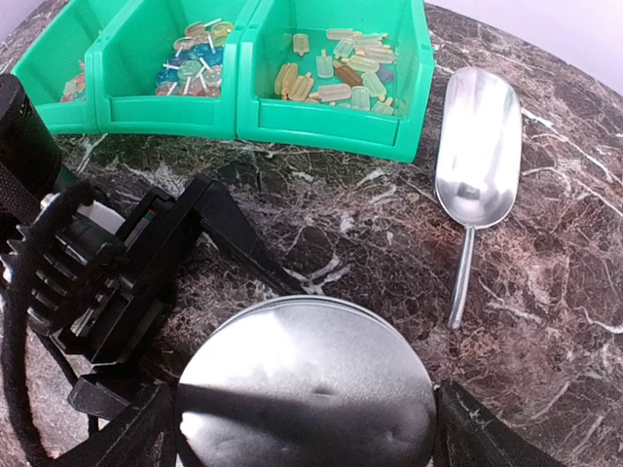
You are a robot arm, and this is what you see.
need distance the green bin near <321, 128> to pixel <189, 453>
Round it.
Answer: 0.19 m
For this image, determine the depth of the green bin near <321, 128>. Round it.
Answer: 0.21 m
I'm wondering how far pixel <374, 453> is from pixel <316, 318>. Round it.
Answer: 0.05 m
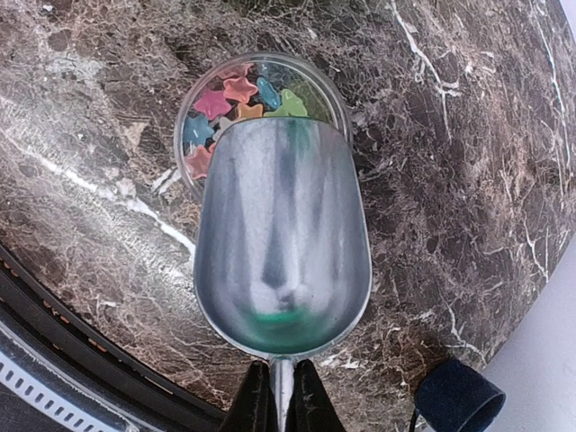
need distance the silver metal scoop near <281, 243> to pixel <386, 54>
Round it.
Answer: 0.19 m
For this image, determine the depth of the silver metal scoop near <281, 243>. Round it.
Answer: 0.08 m
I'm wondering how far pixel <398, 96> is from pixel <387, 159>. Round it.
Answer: 0.05 m
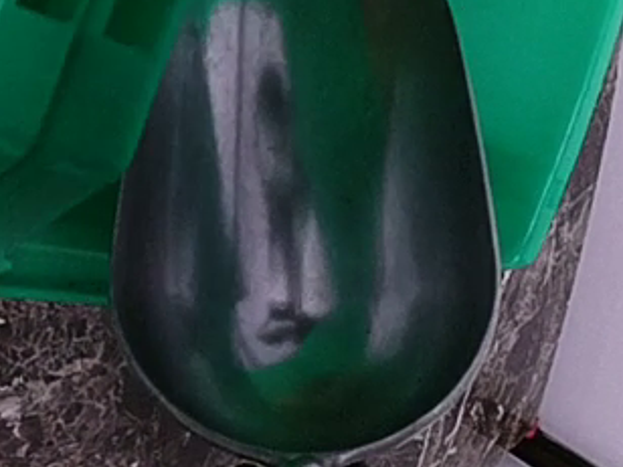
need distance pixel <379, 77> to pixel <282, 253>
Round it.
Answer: 0.03 m
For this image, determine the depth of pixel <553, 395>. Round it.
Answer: 0.73 m
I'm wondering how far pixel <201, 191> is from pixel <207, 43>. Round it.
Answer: 0.02 m
